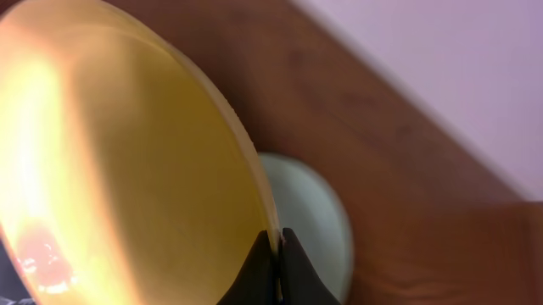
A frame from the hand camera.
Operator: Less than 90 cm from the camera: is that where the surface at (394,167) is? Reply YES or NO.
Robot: YES
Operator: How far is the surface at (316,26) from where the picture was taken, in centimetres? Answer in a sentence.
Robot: The camera is separated from the surface at (316,26) by 42.3 cm.
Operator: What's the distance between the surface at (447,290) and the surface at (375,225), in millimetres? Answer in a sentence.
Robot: The surface at (375,225) lies at a distance from the surface at (447,290) of about 193 mm.
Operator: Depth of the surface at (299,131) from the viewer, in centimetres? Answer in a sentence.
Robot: The depth of the surface at (299,131) is 35.8 cm.
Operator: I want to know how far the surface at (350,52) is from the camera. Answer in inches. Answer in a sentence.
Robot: The range from the camera to the surface at (350,52) is 17.9 in.
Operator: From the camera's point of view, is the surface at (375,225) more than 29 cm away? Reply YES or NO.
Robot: YES
